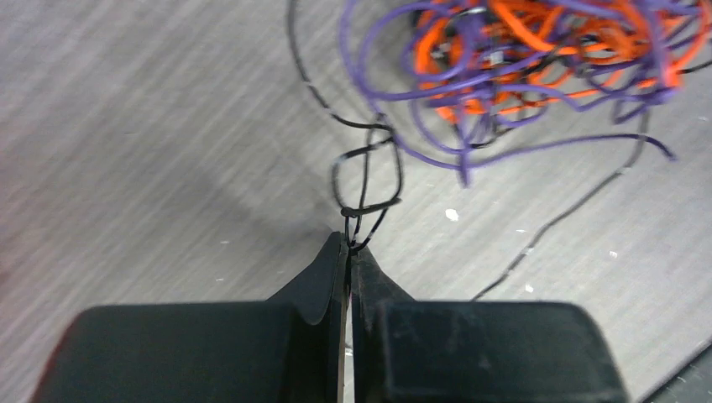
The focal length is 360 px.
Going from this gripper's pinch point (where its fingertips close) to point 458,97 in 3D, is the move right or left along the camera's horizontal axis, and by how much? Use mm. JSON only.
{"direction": "right", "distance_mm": 39}

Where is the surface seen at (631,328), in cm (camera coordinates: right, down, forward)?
(15.9, 7.3, 20.6)

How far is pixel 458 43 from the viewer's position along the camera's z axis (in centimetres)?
12.5

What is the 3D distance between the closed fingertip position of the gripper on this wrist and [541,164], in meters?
0.10

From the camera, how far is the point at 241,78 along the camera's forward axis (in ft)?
0.42

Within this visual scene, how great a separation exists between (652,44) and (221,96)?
0.444 feet

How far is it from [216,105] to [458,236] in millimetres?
114

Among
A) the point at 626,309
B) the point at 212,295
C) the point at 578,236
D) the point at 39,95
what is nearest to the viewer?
the point at 39,95

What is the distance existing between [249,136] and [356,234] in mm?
58

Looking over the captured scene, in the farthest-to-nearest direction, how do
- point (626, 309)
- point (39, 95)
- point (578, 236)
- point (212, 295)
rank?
point (626, 309) > point (578, 236) > point (212, 295) > point (39, 95)

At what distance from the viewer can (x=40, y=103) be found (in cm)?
11.7

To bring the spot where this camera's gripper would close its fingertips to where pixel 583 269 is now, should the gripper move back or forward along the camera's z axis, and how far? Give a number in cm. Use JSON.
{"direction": "forward", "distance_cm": 3.7}

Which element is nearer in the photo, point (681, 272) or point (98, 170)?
point (98, 170)

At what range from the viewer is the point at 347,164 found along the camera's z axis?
0.14 meters

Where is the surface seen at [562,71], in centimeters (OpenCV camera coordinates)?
(8.6, -5.5, 15.1)

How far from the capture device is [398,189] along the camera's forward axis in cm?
15.2

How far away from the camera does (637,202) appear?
0.594 ft

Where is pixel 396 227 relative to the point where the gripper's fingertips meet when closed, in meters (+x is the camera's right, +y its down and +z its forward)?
(0.021, -0.007, 0.007)

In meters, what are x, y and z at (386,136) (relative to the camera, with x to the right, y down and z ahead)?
(0.012, -0.026, 0.144)

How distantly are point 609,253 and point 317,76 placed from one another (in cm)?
17.2

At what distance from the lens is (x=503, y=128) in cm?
15.2

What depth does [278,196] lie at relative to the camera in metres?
0.14

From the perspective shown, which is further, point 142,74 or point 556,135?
point 556,135

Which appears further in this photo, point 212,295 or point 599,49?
point 212,295

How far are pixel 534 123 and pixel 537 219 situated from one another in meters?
0.05

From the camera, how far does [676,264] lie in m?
0.20
